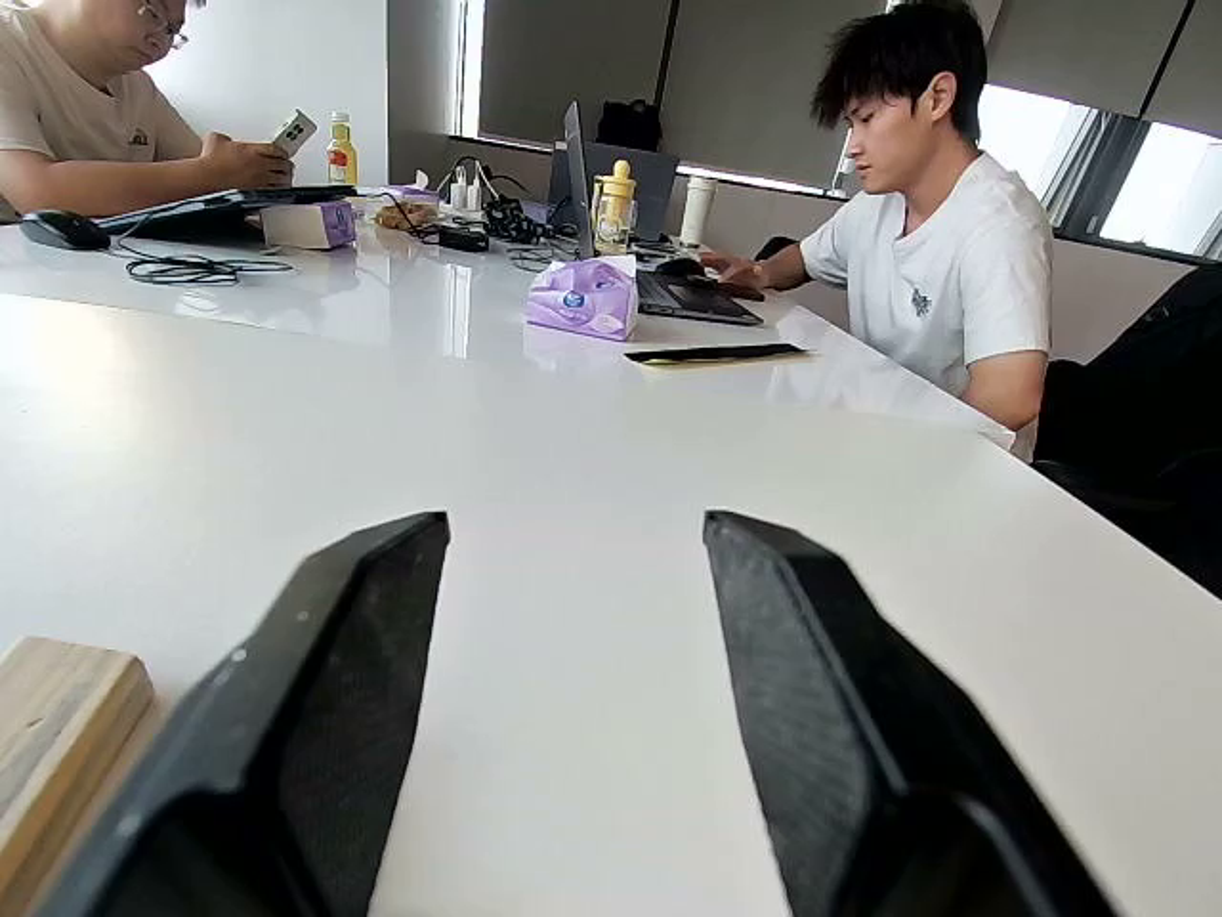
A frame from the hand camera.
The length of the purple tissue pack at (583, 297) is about 12.0 cm.
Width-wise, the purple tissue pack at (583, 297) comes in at 7.9 cm.
